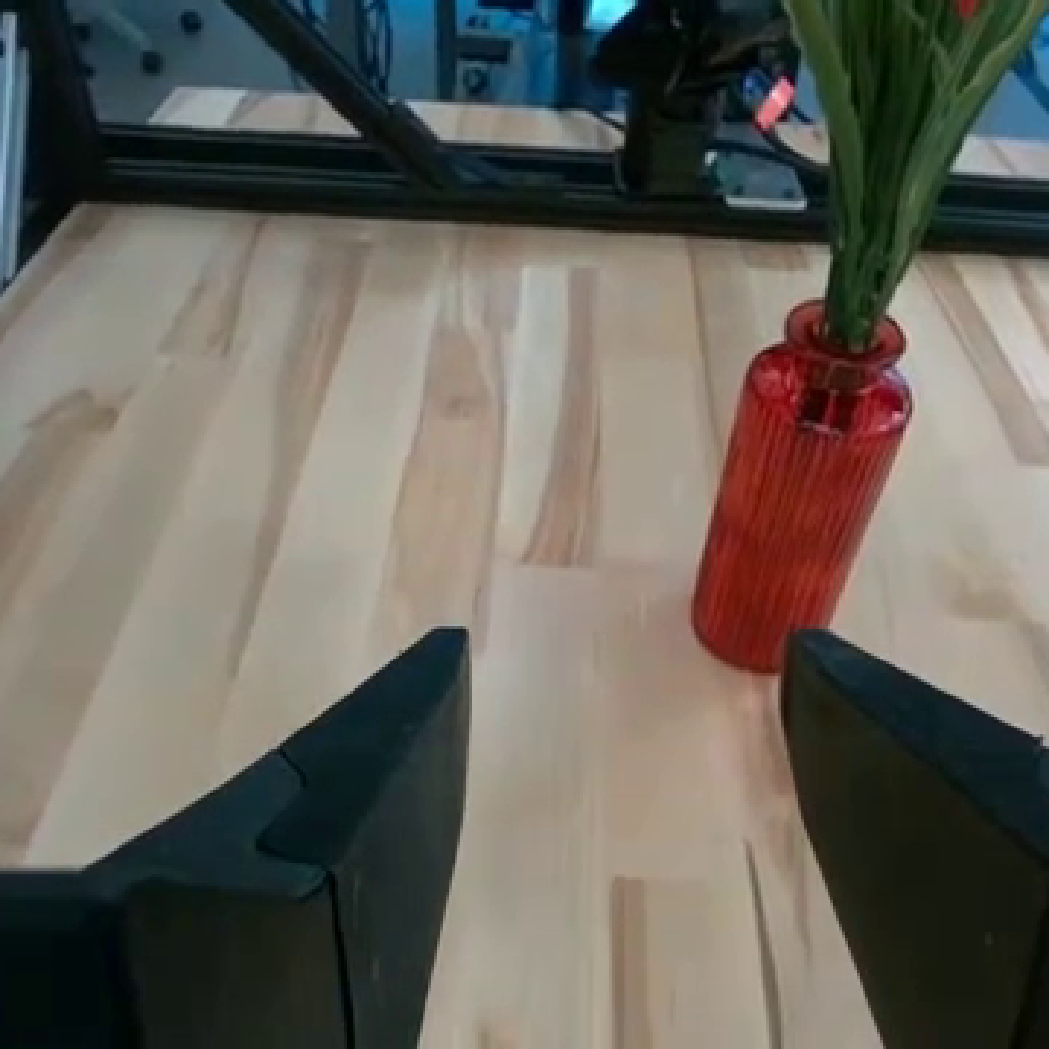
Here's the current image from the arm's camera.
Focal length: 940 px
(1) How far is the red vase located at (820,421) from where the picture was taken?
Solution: Approx. 27.7 cm.
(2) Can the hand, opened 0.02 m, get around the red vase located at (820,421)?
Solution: No.
